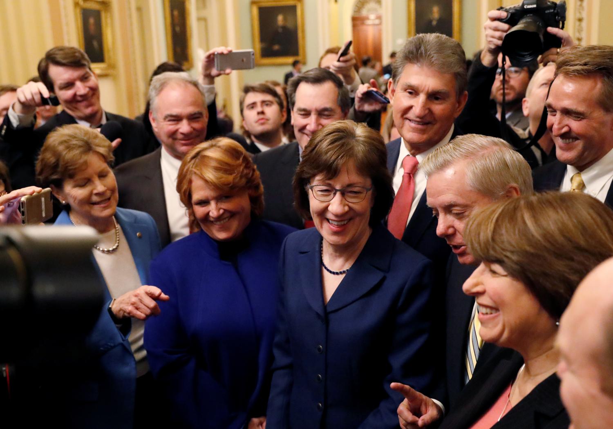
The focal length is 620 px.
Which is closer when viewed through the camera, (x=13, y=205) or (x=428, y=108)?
(x=13, y=205)

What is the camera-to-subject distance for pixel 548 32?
2.81 meters

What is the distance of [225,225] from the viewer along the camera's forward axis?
8.54ft

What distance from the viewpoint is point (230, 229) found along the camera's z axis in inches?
103

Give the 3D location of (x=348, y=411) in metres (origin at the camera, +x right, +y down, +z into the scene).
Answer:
(0.15, 0.69, 2.14)

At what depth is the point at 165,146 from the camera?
339cm

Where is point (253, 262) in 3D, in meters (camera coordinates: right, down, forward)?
(-0.22, 0.20, 2.61)

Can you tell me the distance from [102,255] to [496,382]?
1.80 m

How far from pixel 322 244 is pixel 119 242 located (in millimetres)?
1018

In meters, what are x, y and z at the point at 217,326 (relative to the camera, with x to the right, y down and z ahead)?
(-0.35, 0.45, 2.46)

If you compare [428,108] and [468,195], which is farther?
[428,108]

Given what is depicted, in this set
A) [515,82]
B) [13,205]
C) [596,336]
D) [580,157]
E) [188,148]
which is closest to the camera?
[596,336]

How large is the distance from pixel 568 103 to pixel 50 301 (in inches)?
84.3

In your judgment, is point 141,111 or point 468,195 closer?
point 468,195

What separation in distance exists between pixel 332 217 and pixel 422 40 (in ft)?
3.12

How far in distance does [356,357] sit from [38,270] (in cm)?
146

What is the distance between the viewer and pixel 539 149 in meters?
3.78

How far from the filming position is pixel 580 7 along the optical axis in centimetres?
767

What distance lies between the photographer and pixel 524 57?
2.72 m

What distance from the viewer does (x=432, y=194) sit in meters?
2.10

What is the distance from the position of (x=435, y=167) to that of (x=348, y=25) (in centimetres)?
1976

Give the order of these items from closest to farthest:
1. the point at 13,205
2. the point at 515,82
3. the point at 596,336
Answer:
the point at 596,336 → the point at 13,205 → the point at 515,82

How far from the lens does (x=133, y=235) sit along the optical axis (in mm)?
2863
